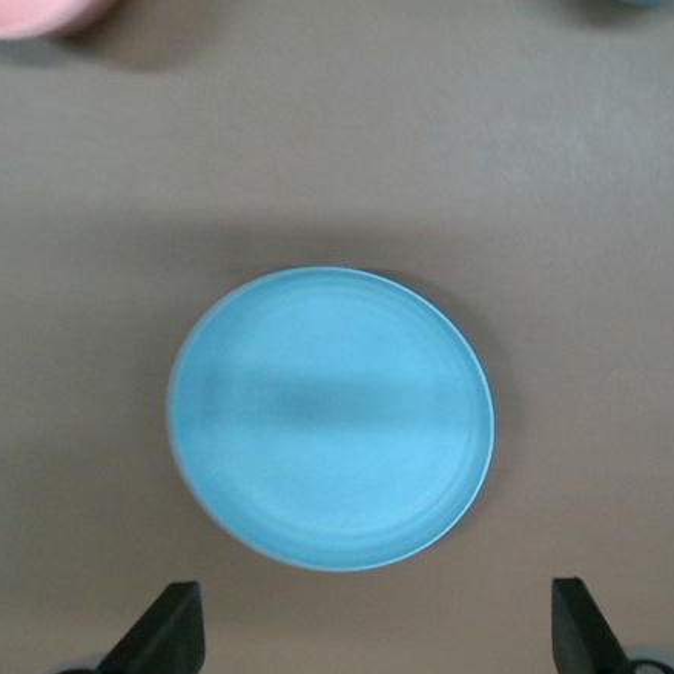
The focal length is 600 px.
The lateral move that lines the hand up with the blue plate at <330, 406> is 1.7in left.
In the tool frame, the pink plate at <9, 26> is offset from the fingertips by 7.6in left, 8.5in up and 6.4in forward.
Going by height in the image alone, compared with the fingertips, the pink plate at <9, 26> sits higher.
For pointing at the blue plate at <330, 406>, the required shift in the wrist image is up.
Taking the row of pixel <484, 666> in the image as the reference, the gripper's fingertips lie above it.
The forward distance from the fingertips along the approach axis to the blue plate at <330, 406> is 8.7in.
